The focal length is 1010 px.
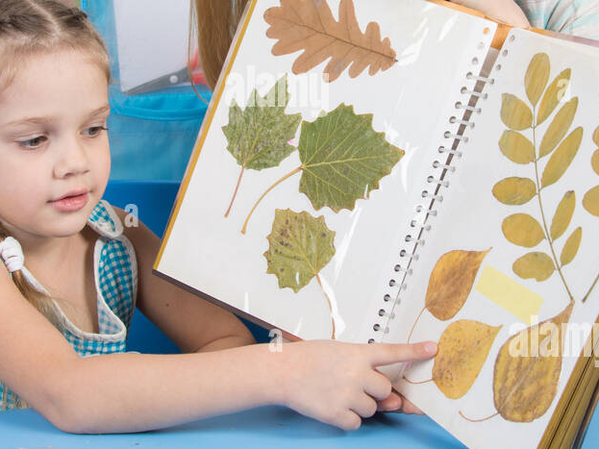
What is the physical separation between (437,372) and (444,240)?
9cm

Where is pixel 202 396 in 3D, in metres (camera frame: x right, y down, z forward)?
(-0.07, 0.12, 0.70)

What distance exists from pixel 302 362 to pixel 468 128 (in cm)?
20

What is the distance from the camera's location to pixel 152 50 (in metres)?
1.37

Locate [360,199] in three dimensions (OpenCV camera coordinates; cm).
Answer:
(4, -2, 74)

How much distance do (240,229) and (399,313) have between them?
151mm

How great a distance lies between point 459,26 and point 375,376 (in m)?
0.25

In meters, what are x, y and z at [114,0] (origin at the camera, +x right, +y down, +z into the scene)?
(-0.25, -0.31, 1.36)

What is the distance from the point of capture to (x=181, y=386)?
2.31 ft

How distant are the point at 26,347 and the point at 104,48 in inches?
11.7

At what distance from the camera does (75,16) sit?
3.02 feet

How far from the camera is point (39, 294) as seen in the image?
3.01 ft

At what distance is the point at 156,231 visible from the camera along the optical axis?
1.10 m

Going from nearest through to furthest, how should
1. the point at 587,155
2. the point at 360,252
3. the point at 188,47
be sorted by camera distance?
1. the point at 587,155
2. the point at 360,252
3. the point at 188,47

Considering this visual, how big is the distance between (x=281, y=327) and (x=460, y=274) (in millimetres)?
151

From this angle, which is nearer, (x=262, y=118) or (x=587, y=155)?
(x=587, y=155)

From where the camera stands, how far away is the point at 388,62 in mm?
742

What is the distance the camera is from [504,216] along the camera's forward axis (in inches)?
25.7

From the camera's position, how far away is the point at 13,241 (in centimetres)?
88

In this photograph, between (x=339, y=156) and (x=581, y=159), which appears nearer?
(x=581, y=159)

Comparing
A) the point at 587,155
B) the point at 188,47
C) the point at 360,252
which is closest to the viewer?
the point at 587,155

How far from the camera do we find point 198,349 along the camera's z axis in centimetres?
98

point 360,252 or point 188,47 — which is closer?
point 360,252
